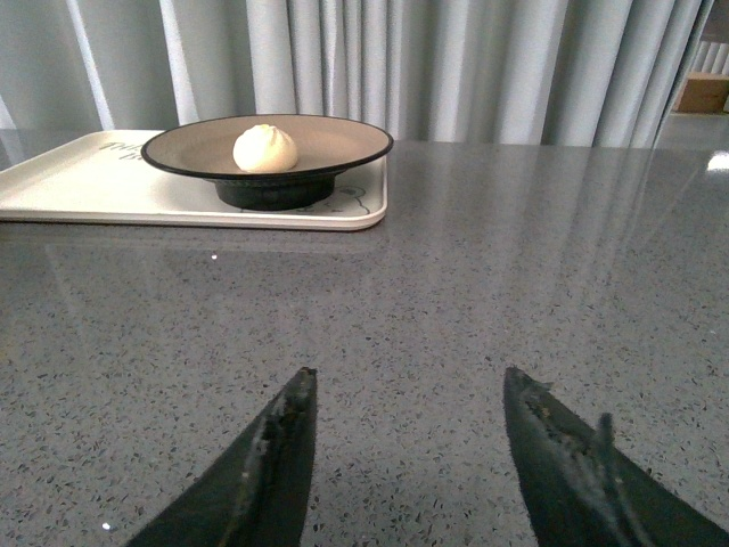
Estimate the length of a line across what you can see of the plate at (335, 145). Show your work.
Physical size ≈ 17.6 cm
Edges: (160, 168), (381, 156)
Apparent size = √((381 − 160)² + (168 − 156)²) = 221 px
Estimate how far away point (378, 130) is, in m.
0.46
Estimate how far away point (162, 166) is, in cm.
35.5
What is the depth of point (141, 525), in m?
0.16
